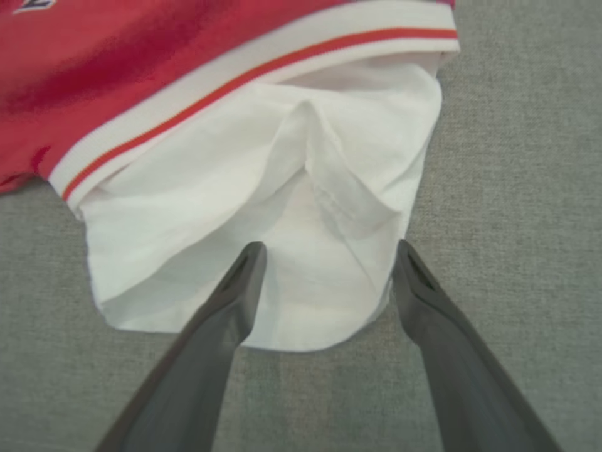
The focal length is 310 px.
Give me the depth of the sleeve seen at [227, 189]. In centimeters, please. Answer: 11.1 cm
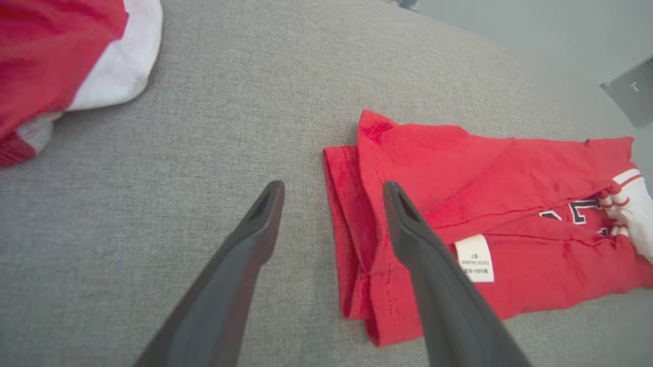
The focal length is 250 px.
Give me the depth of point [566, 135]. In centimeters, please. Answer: 30.5 cm
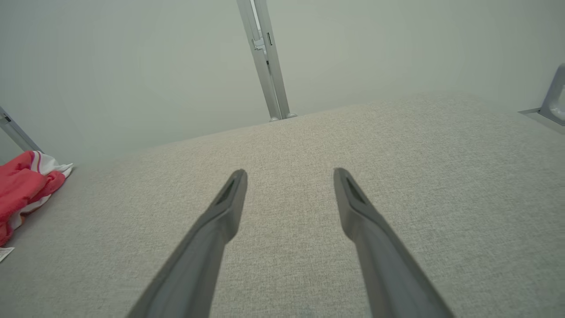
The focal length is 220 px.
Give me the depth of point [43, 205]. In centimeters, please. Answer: 38.5 cm
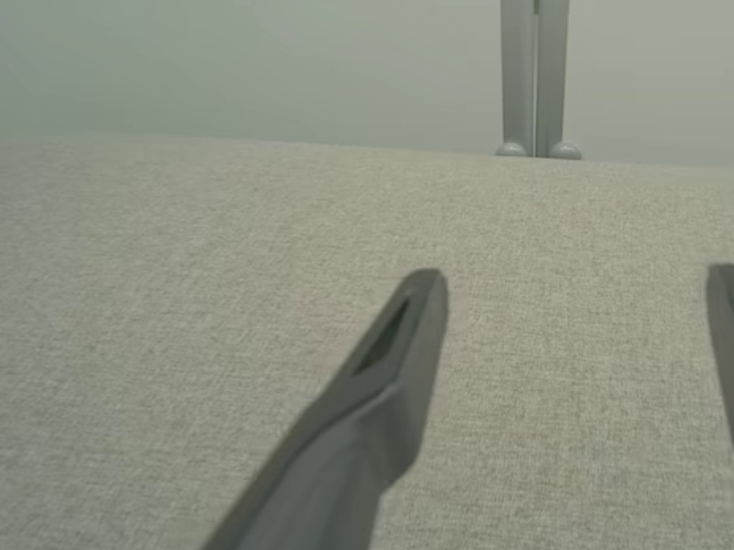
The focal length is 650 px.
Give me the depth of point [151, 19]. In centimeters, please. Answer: 82.3 cm
